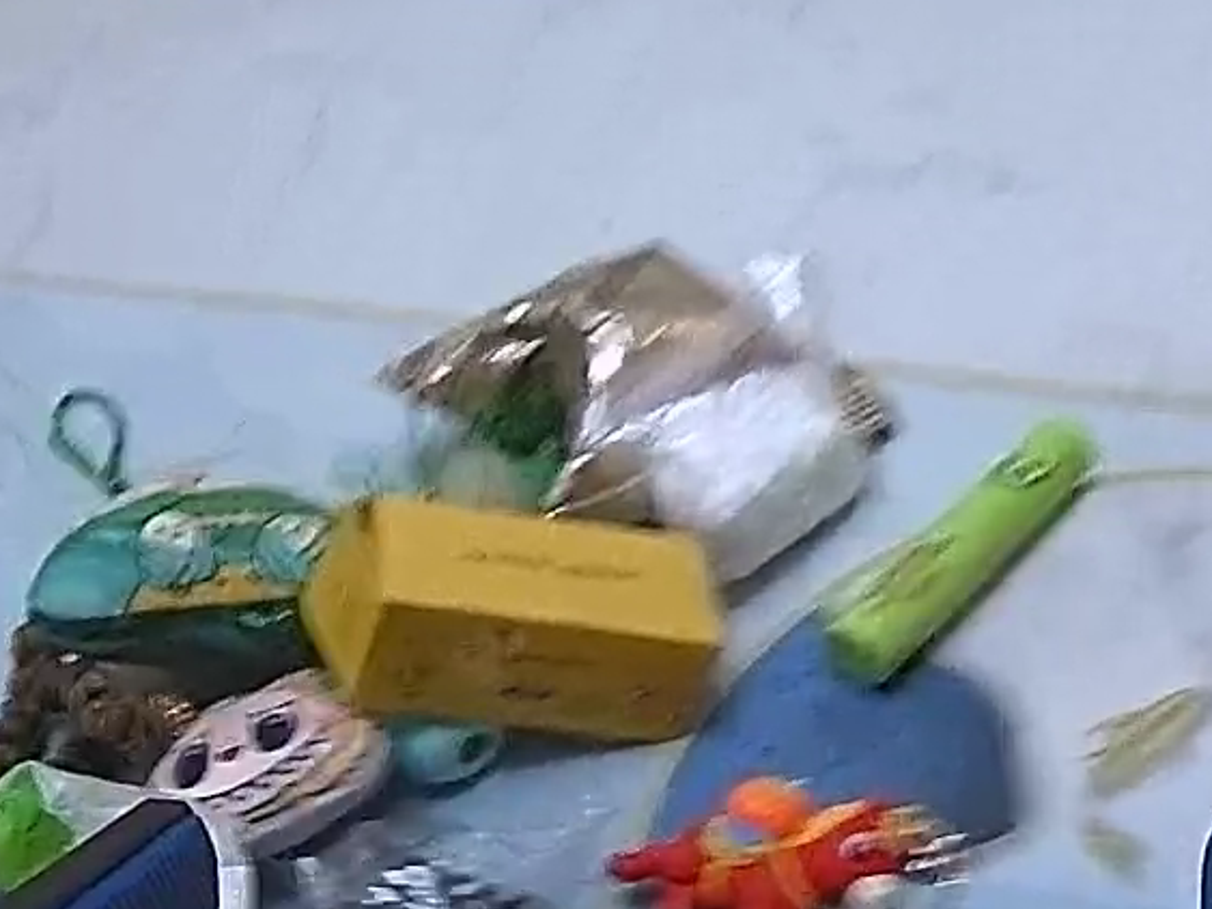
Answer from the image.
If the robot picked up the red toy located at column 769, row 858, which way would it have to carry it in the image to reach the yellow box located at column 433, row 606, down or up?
up
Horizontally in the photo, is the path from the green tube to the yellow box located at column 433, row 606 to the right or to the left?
left
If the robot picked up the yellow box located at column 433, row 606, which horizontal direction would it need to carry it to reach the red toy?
right
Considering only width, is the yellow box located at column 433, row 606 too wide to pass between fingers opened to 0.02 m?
yes
